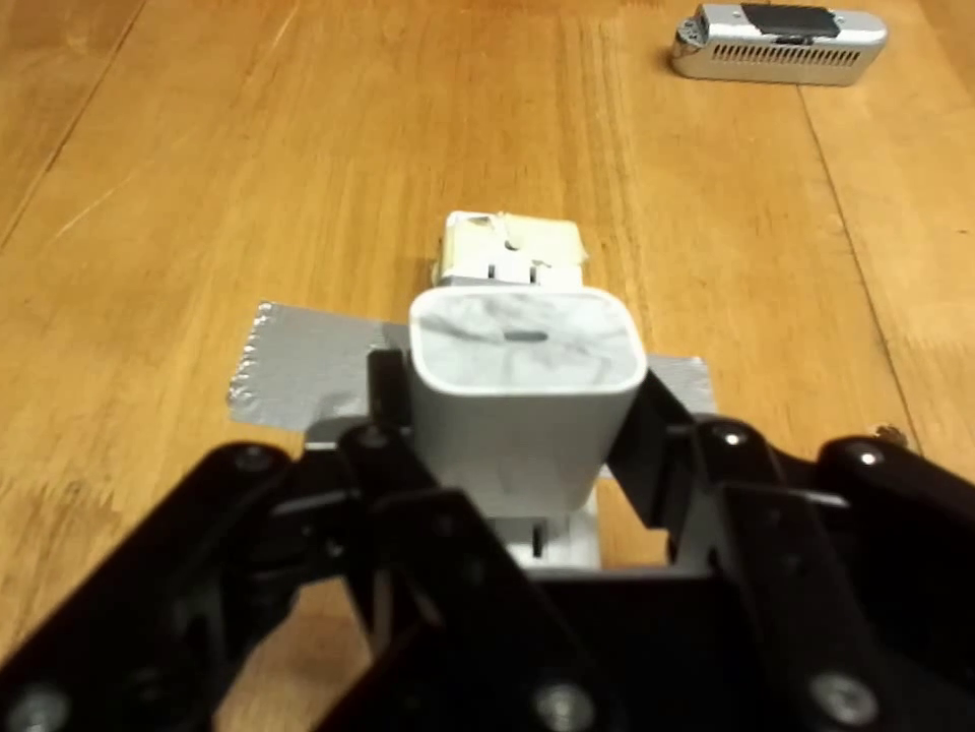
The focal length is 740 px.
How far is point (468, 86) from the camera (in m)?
0.331
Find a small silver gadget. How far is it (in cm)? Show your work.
Position in the image: (790, 44)
Endpoints: (675, 37), (881, 49)
Size in pixels = sqrt((881 - 675)**2 + (49 - 37)**2) = 206 px
Actual size ~ 8.8 cm
Depth = focal length * actual size / size in pixels = 740 * 8.8 / 206 = 31.6 cm
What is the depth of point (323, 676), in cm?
18.5
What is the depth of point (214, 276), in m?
0.261
